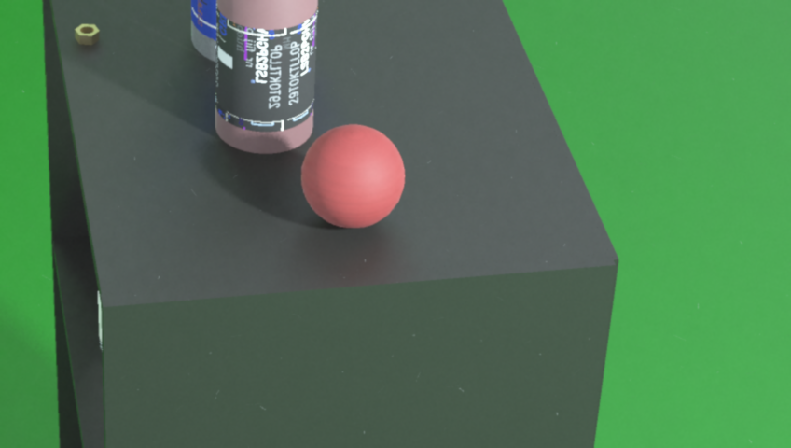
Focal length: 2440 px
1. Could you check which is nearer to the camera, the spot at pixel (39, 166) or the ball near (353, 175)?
The closer one is the ball near (353, 175).
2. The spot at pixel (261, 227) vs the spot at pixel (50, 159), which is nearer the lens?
the spot at pixel (261, 227)
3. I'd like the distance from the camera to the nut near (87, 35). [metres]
Close to 1.48m.
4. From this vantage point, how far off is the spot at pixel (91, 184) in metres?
Around 1.37m.
